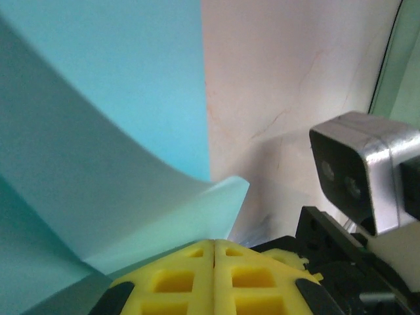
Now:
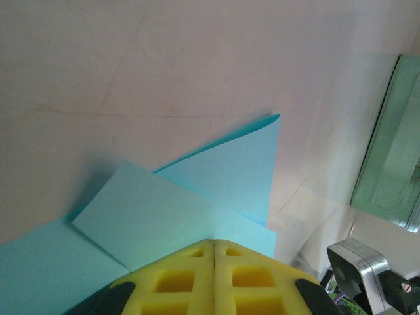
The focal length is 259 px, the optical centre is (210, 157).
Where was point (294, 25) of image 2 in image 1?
out of view
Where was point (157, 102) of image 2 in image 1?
out of view
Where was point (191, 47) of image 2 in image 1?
out of view
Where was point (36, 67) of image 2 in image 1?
out of view
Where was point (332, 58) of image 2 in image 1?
out of view
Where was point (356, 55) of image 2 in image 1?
out of view
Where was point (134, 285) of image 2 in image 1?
on the gripper
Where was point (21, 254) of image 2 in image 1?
out of view
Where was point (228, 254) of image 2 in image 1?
on the gripper
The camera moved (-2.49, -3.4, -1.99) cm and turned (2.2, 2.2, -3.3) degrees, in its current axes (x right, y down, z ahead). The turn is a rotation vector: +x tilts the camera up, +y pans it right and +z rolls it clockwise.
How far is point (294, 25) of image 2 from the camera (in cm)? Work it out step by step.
In image 1: out of view, so can't triangulate
Depth ≈ 9.9 cm
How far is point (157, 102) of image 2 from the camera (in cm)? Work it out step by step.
In image 1: out of view, so can't triangulate
Depth ≈ 5.9 cm
